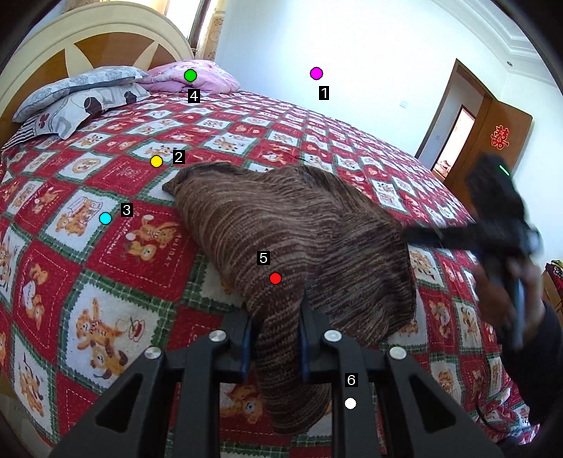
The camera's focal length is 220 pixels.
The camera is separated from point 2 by 26 cm.
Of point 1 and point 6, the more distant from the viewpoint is point 1.
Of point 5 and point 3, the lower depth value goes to point 5.
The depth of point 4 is 79 cm.
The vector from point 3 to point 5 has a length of 18 cm.
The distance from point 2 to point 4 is 92 cm.
